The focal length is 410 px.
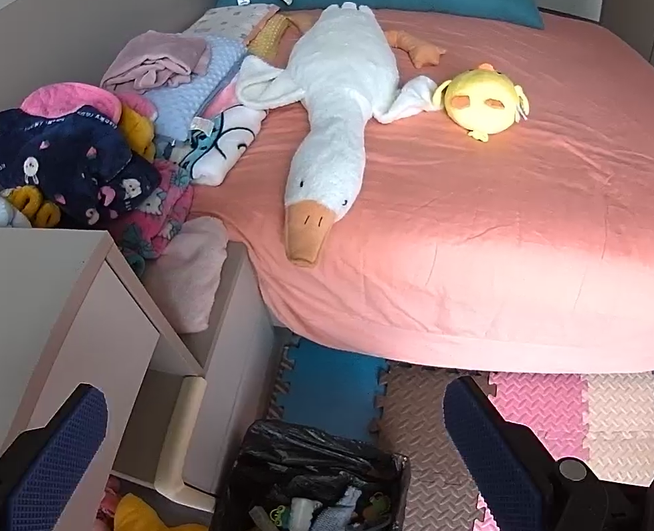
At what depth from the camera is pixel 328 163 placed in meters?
0.69

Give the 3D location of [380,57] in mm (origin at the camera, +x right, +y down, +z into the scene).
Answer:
(140, -498, 894)

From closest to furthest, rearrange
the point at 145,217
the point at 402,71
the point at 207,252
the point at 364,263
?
the point at 145,217
the point at 207,252
the point at 364,263
the point at 402,71

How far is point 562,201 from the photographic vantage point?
741mm

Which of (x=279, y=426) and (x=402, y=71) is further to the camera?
(x=402, y=71)

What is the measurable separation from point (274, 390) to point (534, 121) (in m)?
0.96

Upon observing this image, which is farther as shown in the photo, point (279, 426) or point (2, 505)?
point (279, 426)

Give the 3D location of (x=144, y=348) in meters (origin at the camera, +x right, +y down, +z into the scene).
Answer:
(-0.215, 0.100, 0.448)

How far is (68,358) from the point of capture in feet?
1.01

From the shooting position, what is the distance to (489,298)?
2.504ft

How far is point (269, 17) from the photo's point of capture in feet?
4.27

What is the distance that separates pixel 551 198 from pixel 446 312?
1.069 ft

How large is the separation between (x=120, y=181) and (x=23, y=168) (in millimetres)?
178

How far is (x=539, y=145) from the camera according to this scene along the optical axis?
2.784ft

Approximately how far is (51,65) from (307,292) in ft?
2.62

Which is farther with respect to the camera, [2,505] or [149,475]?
[149,475]

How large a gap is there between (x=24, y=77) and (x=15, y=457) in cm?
93.3

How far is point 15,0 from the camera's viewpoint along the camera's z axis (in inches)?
21.72

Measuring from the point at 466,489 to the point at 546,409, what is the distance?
0.30 metres

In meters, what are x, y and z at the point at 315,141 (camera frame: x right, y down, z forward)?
(-0.018, -0.228, 0.732)

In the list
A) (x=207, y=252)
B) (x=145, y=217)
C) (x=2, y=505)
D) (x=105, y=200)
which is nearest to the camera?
(x=2, y=505)

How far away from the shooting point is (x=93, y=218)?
55.6 centimetres

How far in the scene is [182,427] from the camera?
545 millimetres
